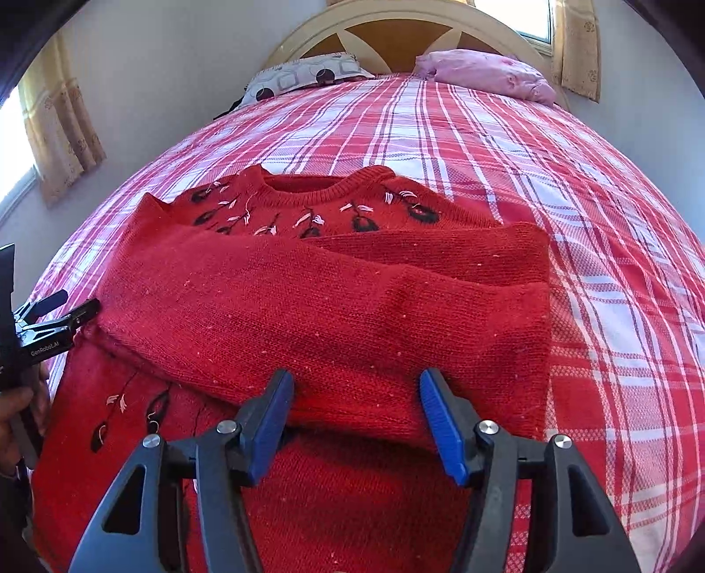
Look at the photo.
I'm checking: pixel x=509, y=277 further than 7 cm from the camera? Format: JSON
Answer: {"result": true}
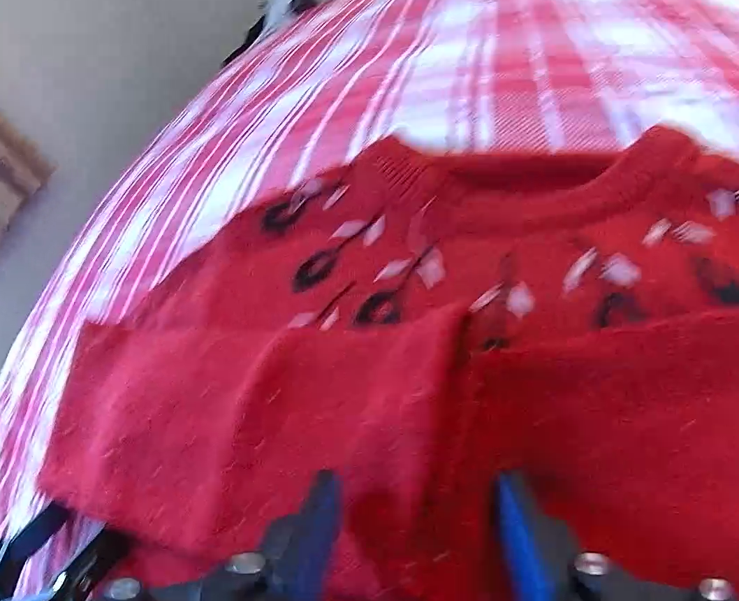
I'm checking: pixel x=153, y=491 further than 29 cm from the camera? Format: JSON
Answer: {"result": false}
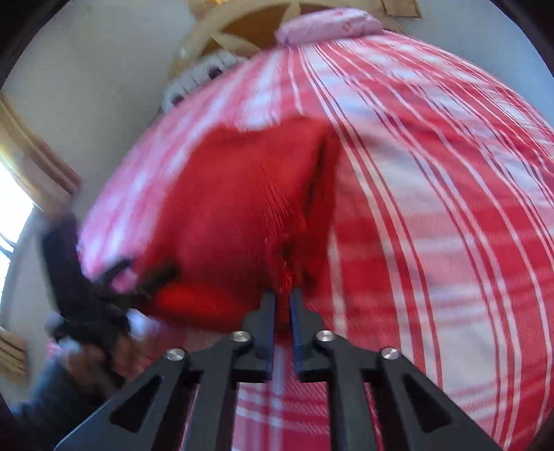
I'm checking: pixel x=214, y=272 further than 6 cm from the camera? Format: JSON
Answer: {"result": true}
